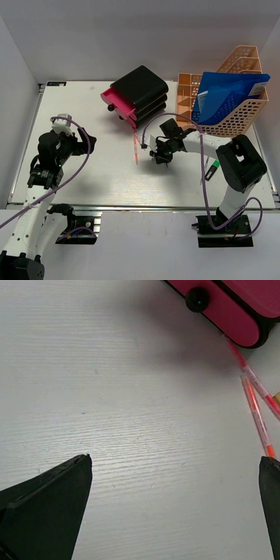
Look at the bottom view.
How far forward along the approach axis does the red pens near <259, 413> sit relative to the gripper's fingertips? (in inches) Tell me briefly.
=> Something like 7.4 inches.
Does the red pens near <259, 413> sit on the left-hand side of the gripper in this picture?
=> no
